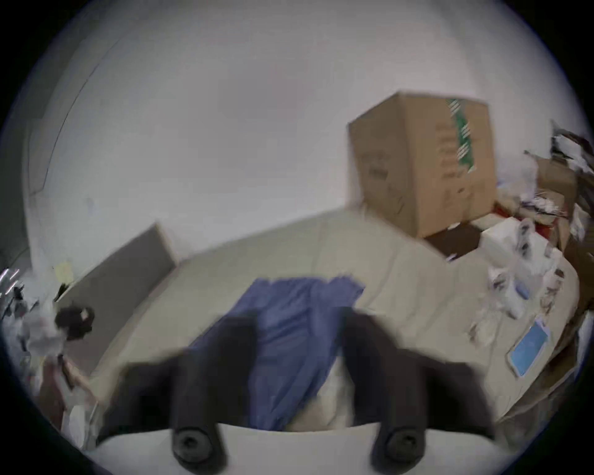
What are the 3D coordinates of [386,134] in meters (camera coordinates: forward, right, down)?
(0.524, 0.332, -0.381)

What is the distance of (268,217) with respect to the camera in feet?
3.723

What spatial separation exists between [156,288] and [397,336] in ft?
4.433

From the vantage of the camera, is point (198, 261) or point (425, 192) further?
point (198, 261)

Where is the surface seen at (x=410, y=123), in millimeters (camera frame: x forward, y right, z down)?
(381, 340, -343)

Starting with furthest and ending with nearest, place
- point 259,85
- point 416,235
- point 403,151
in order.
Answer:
1. point 259,85
2. point 416,235
3. point 403,151

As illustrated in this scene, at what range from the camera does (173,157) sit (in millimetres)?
961

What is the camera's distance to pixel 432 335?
25.4 cm

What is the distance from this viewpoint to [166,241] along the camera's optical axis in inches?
45.84

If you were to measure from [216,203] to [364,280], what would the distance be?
1.028 meters

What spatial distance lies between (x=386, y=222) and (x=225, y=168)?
38.98 inches

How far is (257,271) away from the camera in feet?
2.458

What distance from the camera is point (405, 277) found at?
0.434 metres

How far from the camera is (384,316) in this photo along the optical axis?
35.3cm

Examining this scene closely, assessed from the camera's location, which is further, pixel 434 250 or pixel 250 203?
pixel 250 203

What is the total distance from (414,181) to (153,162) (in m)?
1.599

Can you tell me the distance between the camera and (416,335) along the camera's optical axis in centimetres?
27.2

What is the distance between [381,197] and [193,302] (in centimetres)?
101.1

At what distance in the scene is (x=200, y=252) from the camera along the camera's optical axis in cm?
124.0

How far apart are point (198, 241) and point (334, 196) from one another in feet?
3.418

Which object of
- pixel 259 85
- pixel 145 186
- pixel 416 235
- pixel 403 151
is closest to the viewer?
pixel 403 151

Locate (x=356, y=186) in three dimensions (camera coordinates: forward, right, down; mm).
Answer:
(1049, 382, -331)
